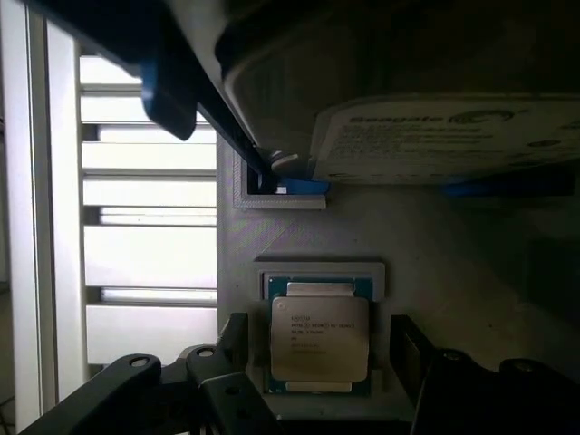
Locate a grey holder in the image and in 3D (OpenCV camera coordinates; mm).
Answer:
[370,270], at (35, 21, 154)

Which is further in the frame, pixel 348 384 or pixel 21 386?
pixel 21 386

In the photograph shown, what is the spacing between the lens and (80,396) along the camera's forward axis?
8.1 cm

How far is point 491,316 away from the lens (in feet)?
0.54

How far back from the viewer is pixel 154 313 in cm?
17.6

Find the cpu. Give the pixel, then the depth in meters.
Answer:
(321, 340), 0.153 meters

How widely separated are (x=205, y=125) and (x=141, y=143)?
3.2 centimetres

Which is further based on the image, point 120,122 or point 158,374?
point 120,122

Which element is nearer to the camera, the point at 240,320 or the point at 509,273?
the point at 240,320

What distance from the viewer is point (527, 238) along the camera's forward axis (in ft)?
0.53

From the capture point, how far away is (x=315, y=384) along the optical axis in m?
0.15

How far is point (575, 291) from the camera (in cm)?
14.0

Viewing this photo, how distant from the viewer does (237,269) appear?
6.49 inches

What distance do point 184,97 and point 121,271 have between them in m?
0.16

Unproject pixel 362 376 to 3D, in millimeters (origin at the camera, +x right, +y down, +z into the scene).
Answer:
(31, 67, 153)

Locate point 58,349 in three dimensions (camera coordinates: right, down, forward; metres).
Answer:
(-0.117, 0.065, 0.178)

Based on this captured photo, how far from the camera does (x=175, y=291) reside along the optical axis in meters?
0.17

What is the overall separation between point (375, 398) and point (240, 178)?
0.12 m
